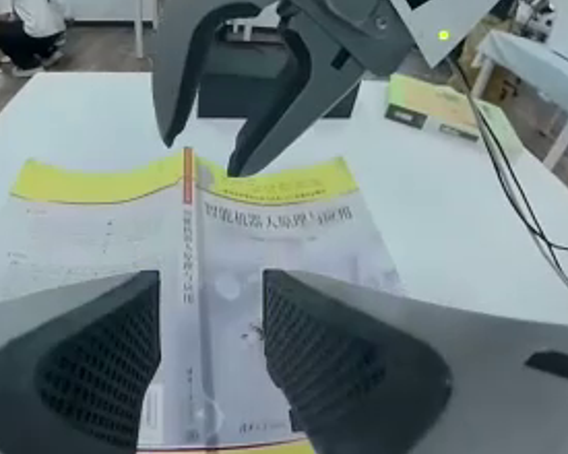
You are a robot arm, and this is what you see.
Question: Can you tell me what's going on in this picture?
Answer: Dark gripper jaws are positioned over a book lying spread cover-up on a white table, with another robotic claw reaching in from the top.

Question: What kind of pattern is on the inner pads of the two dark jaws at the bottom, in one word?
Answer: Grid

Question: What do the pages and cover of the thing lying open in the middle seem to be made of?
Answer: It seems to be made of paper.

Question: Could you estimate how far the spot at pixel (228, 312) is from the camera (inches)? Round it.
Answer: Estimated at 9 in.

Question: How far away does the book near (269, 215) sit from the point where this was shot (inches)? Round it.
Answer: Roughly 13 in from the viewpoint.

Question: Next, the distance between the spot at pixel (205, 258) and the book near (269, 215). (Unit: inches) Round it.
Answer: Looks like 3 in.

